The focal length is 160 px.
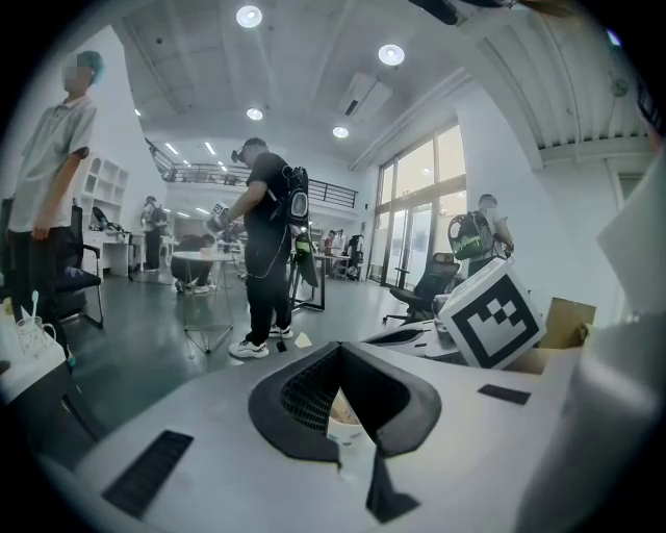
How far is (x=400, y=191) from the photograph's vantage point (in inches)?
168.65

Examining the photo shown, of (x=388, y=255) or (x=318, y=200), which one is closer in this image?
(x=388, y=255)

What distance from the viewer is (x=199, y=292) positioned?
6.084 ft

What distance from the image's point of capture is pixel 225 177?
4676mm

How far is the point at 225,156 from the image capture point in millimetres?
4634

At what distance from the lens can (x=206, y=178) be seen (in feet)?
14.53

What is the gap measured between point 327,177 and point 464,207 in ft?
16.47

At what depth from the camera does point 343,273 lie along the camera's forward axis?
17.018 ft

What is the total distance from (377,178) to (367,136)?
1503 millimetres

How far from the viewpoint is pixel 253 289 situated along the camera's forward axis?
87.5cm

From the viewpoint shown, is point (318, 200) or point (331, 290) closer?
point (331, 290)

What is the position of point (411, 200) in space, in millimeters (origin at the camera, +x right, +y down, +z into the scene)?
(1947, -1752, 3740)

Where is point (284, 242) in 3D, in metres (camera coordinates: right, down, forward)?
(-0.319, -0.151, 0.919)

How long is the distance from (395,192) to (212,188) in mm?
6153

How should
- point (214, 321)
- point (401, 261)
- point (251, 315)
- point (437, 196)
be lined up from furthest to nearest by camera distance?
point (401, 261) > point (437, 196) > point (214, 321) > point (251, 315)

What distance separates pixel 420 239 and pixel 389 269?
1311 millimetres

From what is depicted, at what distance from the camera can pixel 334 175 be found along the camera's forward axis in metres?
5.85

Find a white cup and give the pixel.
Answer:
(342, 420)
